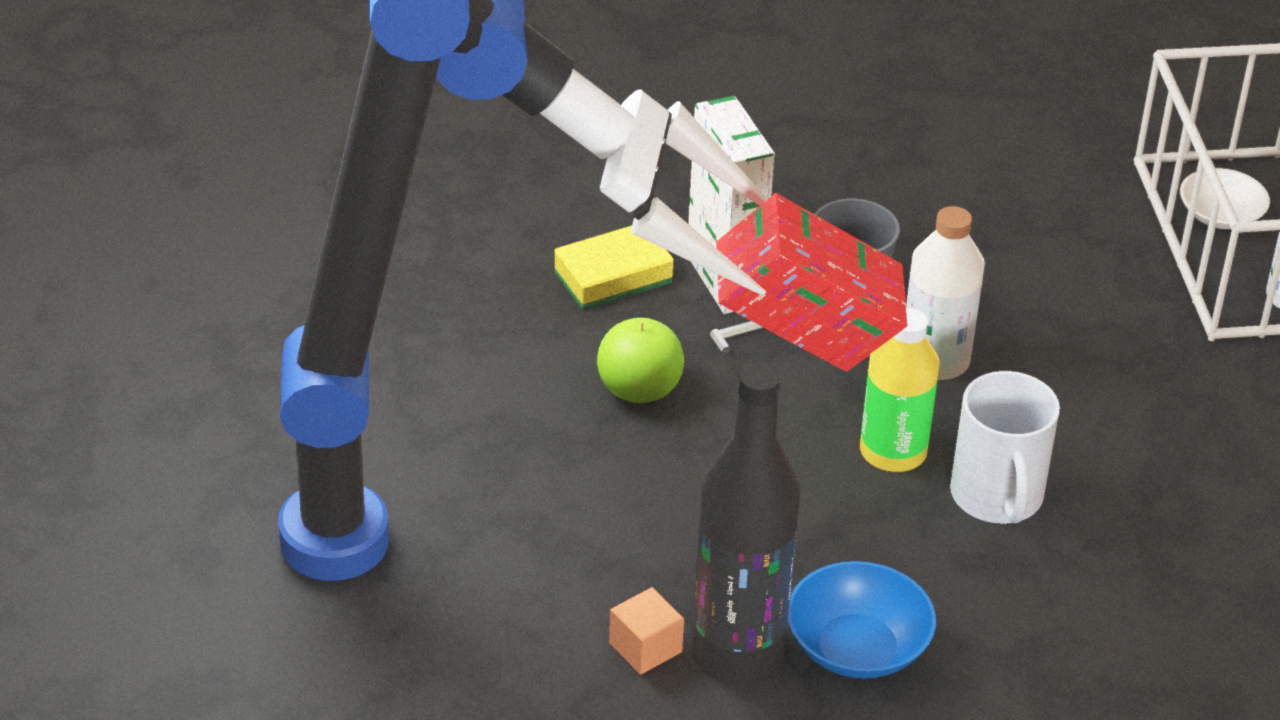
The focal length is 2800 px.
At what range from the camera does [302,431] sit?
2.20m

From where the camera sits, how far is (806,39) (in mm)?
2905

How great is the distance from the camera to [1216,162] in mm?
2771

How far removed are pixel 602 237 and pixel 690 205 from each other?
0.288 feet

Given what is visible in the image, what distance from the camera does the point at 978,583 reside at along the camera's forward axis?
7.656 feet

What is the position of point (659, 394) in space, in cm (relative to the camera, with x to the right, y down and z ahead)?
(1.7, 3.0, 245.8)

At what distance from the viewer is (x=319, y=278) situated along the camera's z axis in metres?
2.14

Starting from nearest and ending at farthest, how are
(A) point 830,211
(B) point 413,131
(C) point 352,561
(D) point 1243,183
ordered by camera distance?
(B) point 413,131
(C) point 352,561
(A) point 830,211
(D) point 1243,183

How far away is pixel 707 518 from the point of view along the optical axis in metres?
2.14

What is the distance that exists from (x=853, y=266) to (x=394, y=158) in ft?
1.22

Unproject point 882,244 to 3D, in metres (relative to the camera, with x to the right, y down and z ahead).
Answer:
(0.222, -0.106, 2.564)

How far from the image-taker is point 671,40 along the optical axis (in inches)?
114.04

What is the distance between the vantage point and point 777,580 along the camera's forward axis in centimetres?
217.2

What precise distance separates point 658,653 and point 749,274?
1.082 feet

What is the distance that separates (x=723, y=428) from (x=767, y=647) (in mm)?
297

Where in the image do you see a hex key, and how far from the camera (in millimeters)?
[732, 332], 2550 millimeters

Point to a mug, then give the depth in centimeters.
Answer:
(1004, 446), 232.7 centimeters

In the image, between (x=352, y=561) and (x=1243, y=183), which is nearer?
(x=352, y=561)

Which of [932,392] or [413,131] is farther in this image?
[932,392]
